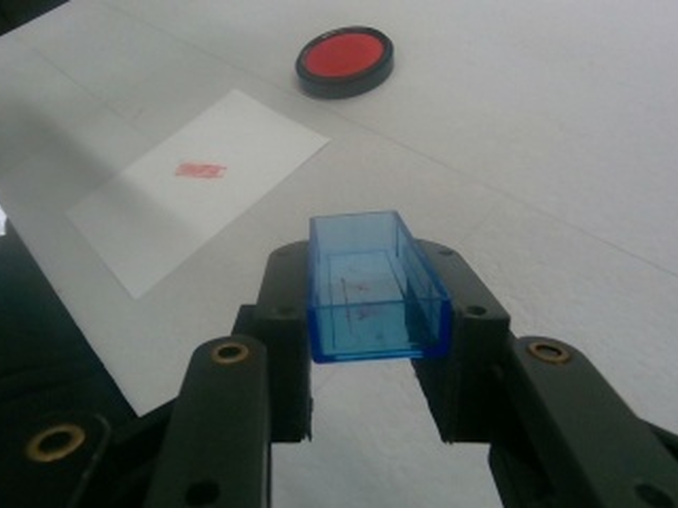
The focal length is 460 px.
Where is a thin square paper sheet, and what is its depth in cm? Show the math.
Position in the image: (149, 216)
Edges: (102, 255), (277, 114)
Span in pixels = sqrt((277 - 102)^2 + (255 - 114)^2) = 225 px
True span ≈ 14.5 cm
Depth = focal length * true span / span in pixels = 460 * 14.5 / 225 = 29.6 cm
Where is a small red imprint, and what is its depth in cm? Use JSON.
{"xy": [193, 170], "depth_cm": 30.0}
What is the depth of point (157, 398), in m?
0.209
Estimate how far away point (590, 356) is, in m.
0.179
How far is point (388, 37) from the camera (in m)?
0.344
